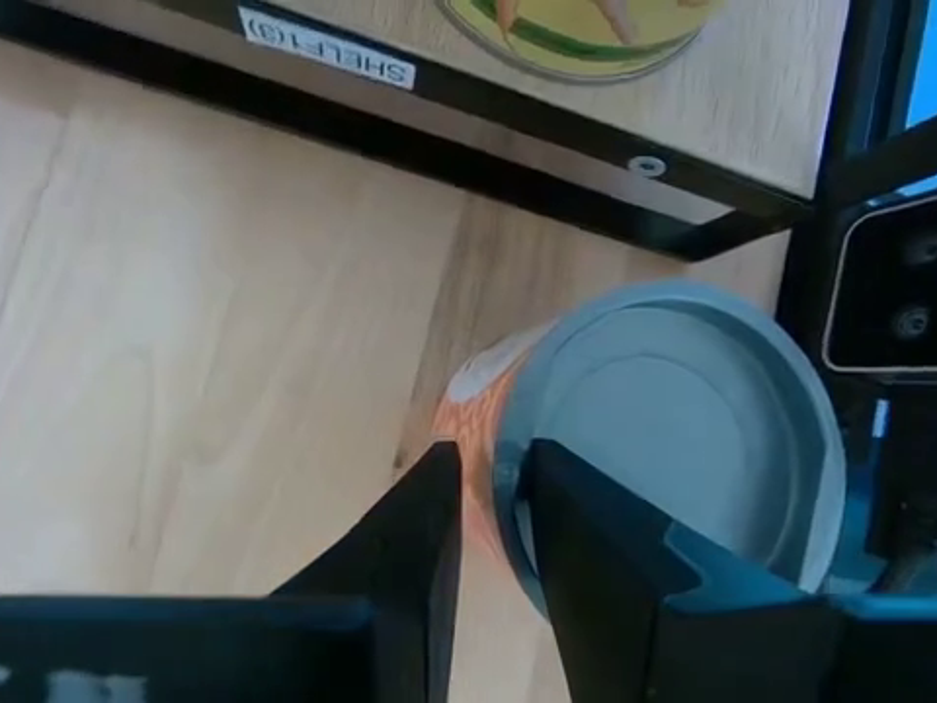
From the fingertips, the distance to the can at pixel (576, 40) comes to 3 in.
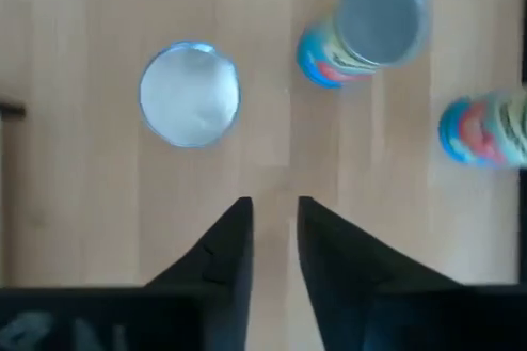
From the fingertips, the distance to the grey-blue lid comes to 8 in.
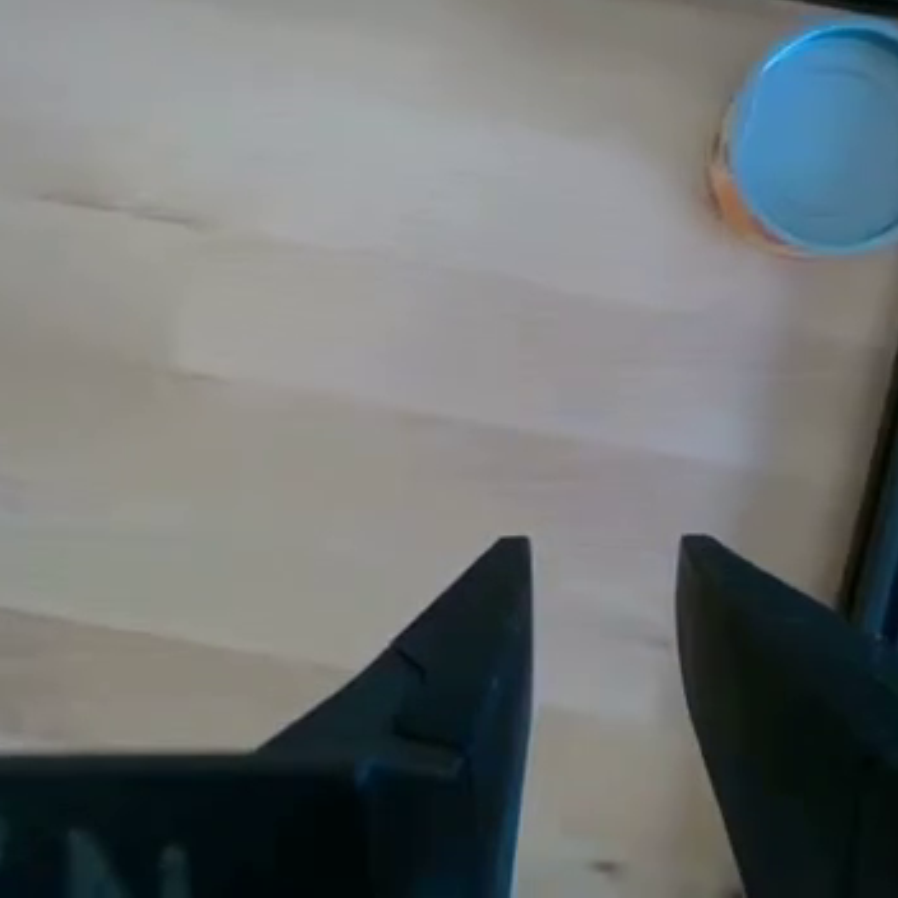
From the fingertips, the distance to the can at pixel (838, 136) comes to 7 in.
